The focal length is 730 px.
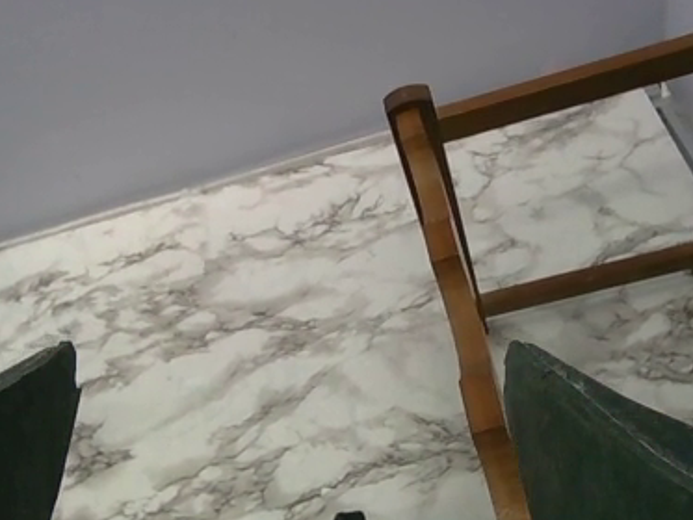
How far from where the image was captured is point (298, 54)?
30.18 inches

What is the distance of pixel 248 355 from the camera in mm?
697

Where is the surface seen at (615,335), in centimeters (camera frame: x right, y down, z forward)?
(22.1, 6.2, 60.7)

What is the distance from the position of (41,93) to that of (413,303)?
45.3 centimetres

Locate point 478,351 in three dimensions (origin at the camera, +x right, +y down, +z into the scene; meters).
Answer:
(0.063, 0.044, 0.350)

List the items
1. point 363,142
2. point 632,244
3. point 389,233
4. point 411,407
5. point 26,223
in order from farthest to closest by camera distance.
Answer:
point 26,223, point 363,142, point 389,233, point 632,244, point 411,407

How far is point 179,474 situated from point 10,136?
0.43m

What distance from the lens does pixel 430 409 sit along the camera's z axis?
2.003 feet

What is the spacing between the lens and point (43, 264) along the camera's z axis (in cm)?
86.5

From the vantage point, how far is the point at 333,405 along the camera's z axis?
2.092 ft

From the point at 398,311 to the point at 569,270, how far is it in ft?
0.52

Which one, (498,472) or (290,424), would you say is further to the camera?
(290,424)

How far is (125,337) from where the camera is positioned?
29.67 inches

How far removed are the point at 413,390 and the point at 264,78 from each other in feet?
1.23

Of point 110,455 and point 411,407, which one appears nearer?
point 411,407

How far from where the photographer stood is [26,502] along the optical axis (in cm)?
12.0

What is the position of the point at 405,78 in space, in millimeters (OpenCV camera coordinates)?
(65, -198, 804)

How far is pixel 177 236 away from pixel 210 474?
0.988ft

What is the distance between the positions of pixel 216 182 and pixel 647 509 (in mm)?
814

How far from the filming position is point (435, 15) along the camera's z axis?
74.9cm

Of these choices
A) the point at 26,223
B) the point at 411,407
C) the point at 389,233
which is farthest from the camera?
the point at 26,223

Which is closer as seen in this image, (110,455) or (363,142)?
(110,455)

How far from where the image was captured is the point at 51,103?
2.546 feet
